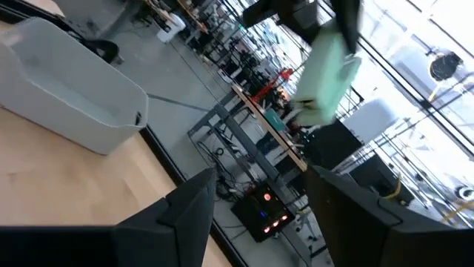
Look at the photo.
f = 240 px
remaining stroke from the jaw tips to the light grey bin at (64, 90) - 31.8 cm
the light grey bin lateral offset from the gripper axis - left: 31.5 cm
